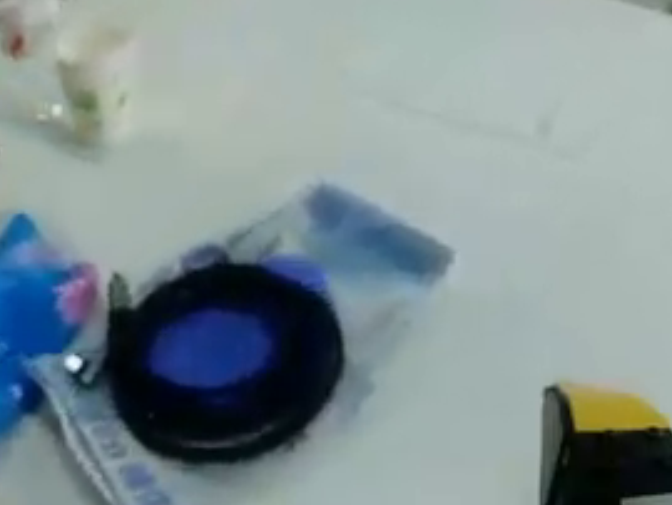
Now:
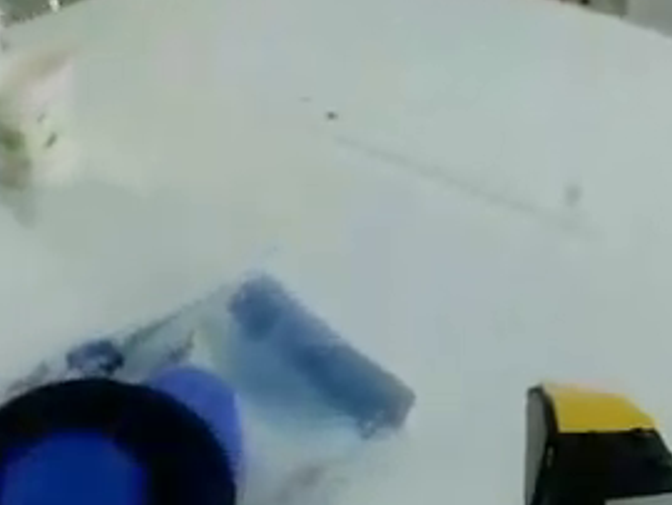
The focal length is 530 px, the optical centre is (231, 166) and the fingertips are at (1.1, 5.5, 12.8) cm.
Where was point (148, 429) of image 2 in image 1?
[265, 298]
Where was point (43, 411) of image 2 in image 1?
[180, 296]
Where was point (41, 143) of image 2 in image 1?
[113, 104]
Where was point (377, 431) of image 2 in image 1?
[432, 280]
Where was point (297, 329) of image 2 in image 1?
[360, 216]
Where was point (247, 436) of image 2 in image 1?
[337, 296]
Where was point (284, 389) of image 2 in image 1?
[358, 259]
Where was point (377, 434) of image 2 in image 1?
[433, 281]
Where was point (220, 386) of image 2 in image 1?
[310, 265]
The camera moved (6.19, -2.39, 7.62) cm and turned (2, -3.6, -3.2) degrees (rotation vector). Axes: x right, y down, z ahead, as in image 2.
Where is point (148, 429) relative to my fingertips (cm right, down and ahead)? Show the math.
In image 1: (265, 298)
Lens distortion: too large to triangulate
Estimated depth ~ 17.9 cm
Right of the camera ~ -3.1 cm
Down from the camera ~ 9.8 cm
From the fingertips = (right, down, depth) - fingertips = (-3.1, 9.8, 17.9) - (1.1, 5.5, 12.8) = (-4.2, 4.3, 5.1) cm
Between the fingers? no
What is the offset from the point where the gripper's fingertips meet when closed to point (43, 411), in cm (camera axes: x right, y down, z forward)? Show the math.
In image 1: (180, 296)
Lens distortion: too large to triangulate
Estimated depth ~ 18.8 cm
Right of the camera ~ -7.6 cm
Down from the camera ~ 9.9 cm
From the fingertips = (right, down, depth) - fingertips = (-7.6, 9.9, 18.8) - (1.1, 5.5, 12.8) = (-8.7, 4.4, 6.0) cm
Between the fingers? no
